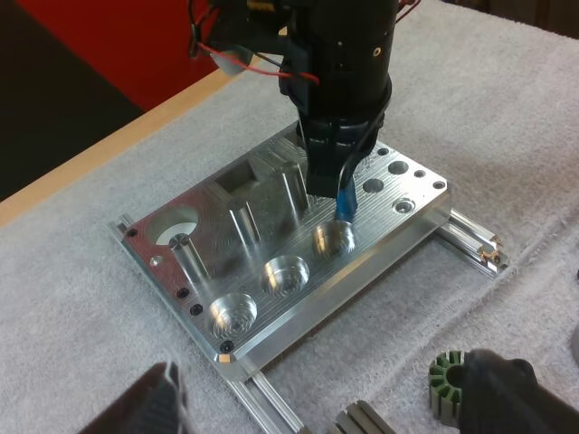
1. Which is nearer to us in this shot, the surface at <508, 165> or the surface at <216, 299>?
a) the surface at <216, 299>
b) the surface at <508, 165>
a
